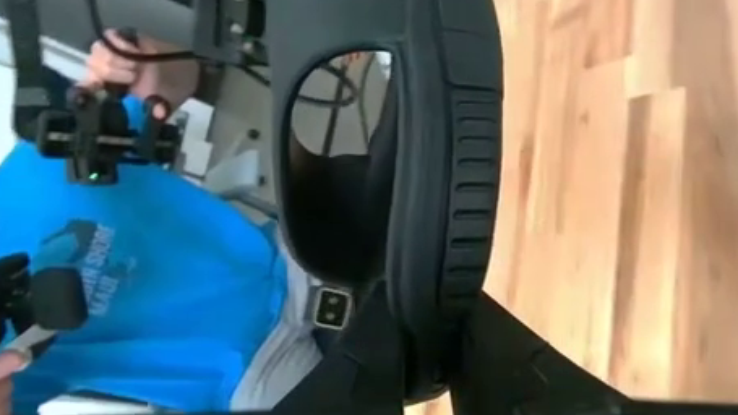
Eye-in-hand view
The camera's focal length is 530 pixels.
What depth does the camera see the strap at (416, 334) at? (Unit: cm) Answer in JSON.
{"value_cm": 9.0}
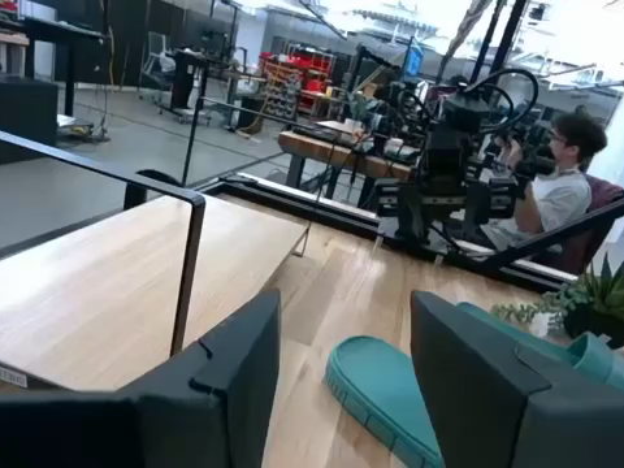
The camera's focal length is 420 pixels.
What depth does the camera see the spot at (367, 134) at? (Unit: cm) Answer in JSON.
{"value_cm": 203.2}
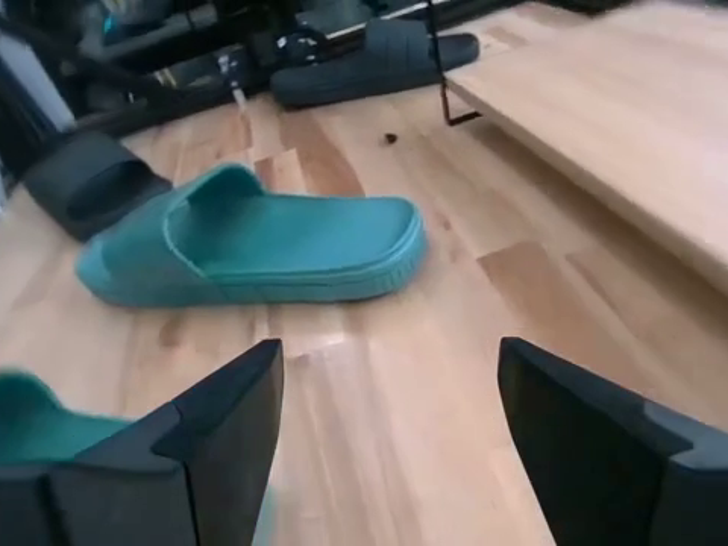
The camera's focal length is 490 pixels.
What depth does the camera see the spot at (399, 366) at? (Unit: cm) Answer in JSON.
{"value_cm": 25.4}
